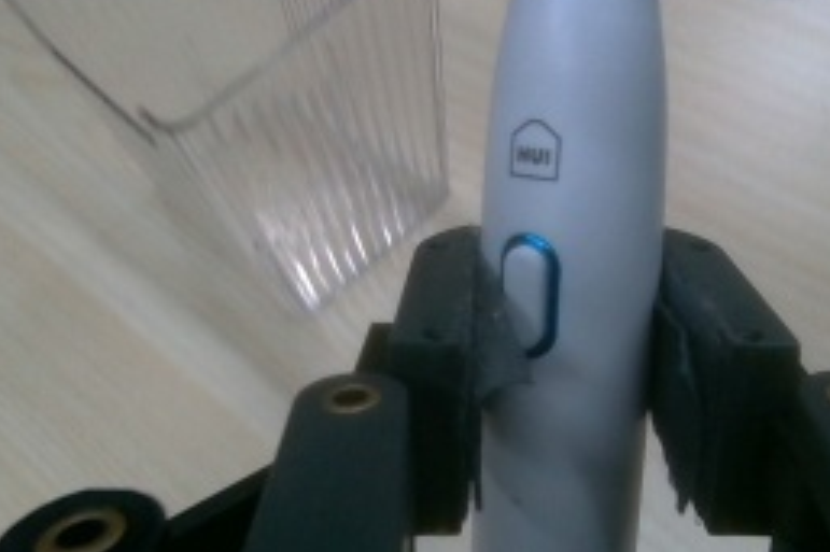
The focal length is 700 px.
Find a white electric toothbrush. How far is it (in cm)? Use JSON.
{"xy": [576, 130], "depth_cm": 8.5}
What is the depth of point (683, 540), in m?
0.208
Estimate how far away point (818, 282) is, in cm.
25.3
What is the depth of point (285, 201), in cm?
19.8
